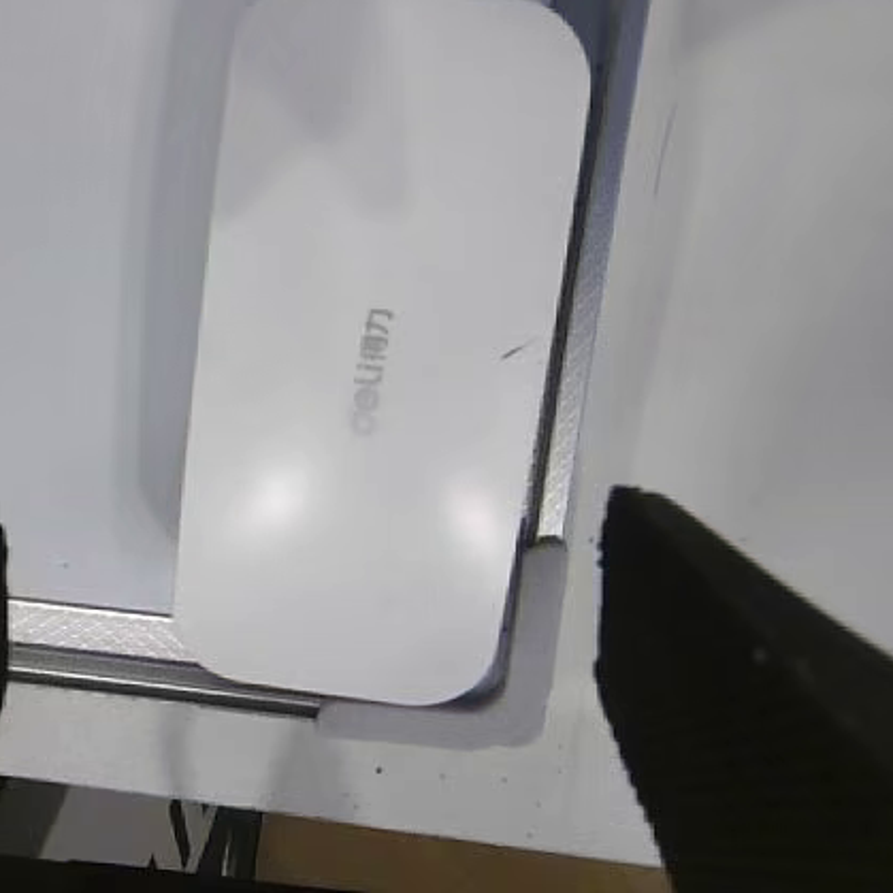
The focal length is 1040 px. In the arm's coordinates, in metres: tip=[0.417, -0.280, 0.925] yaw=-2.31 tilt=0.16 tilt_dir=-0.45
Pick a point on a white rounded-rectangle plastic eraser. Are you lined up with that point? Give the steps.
White rounded-rectangle plastic eraser: pixel (371, 342)
Going straight down, the gripper lands at: (307, 391)
Offset right in the picture ≈ 0.011 m
Offset up in the picture ≈ 0.009 m
Picture right, in the arm's axes = (cos(yaw), sin(yaw)) = (cos(-2.31), sin(-2.31)) = (-0.674, -0.739)
Picture up, in the arm's axes = (-sin(yaw), cos(yaw)) = (0.739, -0.674)
Move = offset right · picture right + offset up · picture up = 0.011 · (-0.674, -0.739) + 0.009 · (0.739, -0.674) = (-0.001, -0.014) m
Target = tip + move = (0.417, -0.280) + (-0.001, -0.014) = (0.416, -0.294) m
Length of the move = √((-0.001)² + (-0.014)²) = 0.014 m
Lined up (within 0.02 m)? 0.014 < 0.02, so yes
